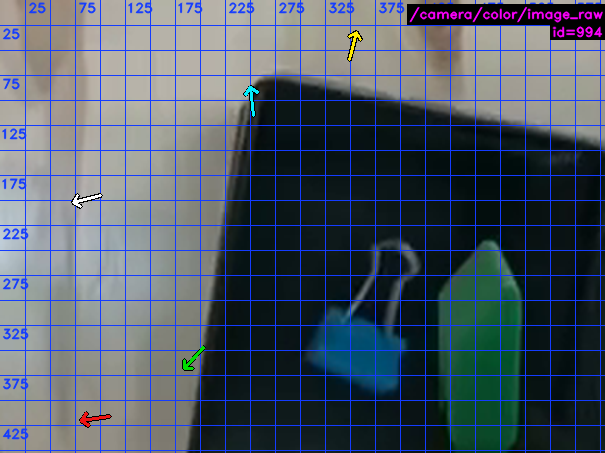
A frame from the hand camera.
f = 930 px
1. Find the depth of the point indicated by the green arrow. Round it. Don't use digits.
sixteen centimetres
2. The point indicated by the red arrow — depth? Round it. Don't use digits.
sixteen centimetres
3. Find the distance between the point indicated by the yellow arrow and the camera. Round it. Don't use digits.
sixteen centimetres
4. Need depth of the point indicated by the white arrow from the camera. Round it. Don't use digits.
sixteen centimetres
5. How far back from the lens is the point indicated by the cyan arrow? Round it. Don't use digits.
sixteen centimetres
